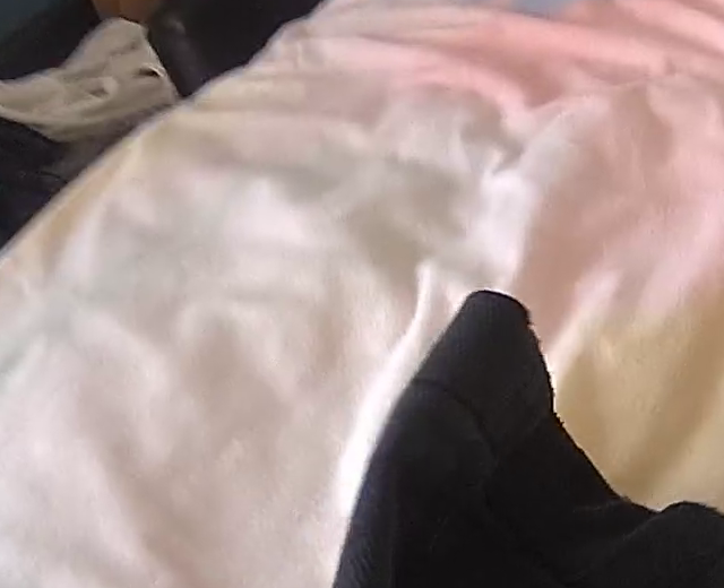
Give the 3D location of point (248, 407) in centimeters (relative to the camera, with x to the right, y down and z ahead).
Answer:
(-3.6, 3.6, 26.3)

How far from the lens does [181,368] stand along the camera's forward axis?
28.9cm

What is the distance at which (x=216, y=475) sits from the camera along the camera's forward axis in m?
0.245

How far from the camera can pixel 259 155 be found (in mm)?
396

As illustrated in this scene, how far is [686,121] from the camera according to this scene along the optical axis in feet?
1.005

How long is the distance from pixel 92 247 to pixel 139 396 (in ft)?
0.396

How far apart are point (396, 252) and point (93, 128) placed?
75.2 centimetres

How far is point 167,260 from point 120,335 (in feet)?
0.146

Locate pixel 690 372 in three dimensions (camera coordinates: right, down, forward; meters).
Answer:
(0.088, 0.019, 0.213)

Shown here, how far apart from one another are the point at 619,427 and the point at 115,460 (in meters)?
0.158

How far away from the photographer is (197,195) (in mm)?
384

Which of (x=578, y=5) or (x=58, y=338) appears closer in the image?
(x=58, y=338)

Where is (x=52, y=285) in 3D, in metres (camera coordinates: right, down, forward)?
(-0.140, -0.007, 0.366)

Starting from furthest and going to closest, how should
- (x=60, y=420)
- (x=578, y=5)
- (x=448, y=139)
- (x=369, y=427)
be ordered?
(x=578, y=5)
(x=448, y=139)
(x=60, y=420)
(x=369, y=427)

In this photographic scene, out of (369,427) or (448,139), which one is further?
(448,139)

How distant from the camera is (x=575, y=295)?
24.8cm

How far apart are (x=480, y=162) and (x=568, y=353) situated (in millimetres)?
120

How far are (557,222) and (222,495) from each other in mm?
141

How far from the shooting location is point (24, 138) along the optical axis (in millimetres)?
921

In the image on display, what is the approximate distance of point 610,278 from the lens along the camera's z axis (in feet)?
0.817

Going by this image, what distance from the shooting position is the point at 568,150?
0.312 meters

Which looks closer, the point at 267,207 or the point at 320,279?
the point at 320,279

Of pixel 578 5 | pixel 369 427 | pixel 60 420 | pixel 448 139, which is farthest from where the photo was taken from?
pixel 578 5
